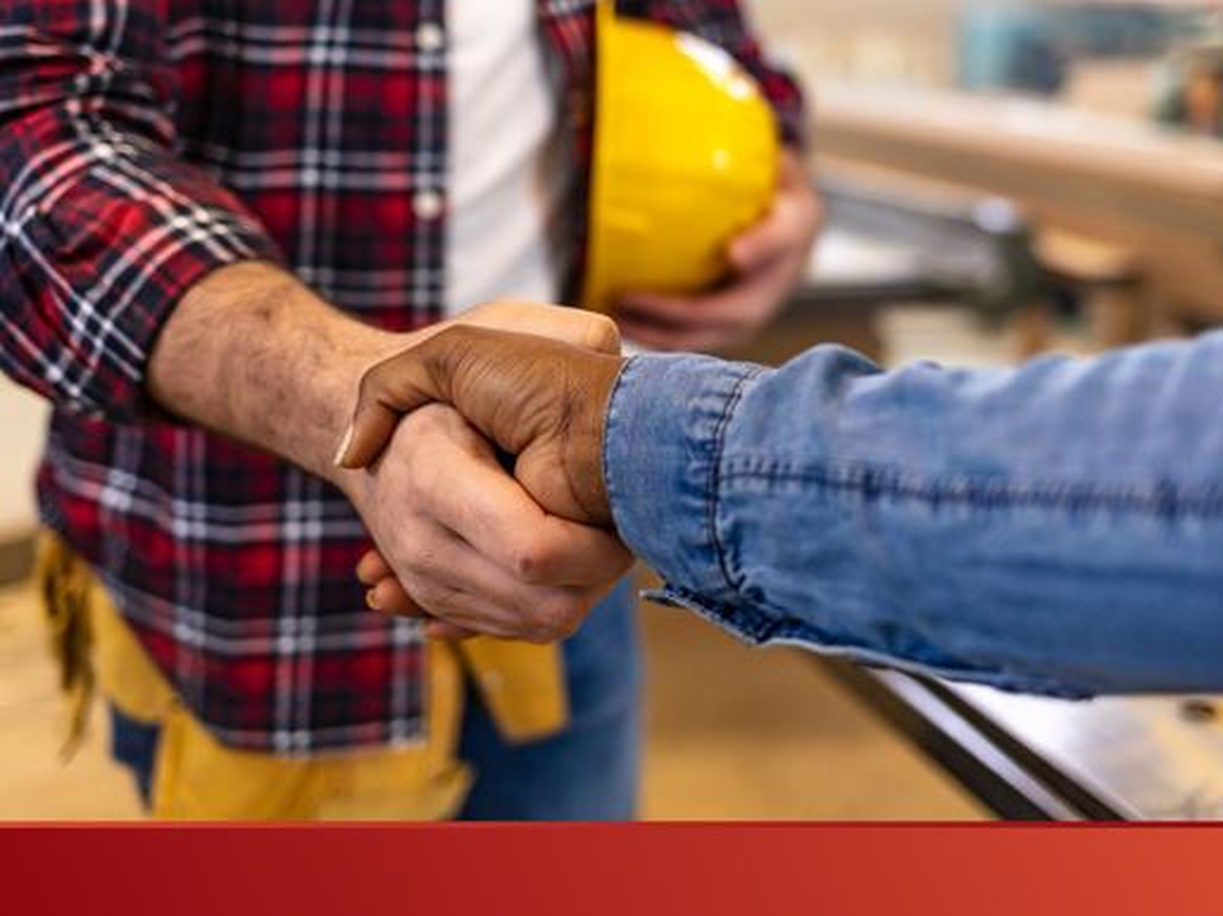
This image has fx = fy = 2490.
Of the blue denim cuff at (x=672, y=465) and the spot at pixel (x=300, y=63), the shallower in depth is the blue denim cuff at (x=672, y=465).
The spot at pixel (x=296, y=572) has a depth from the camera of 1.56m.
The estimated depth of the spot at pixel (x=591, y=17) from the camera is 1.66m.
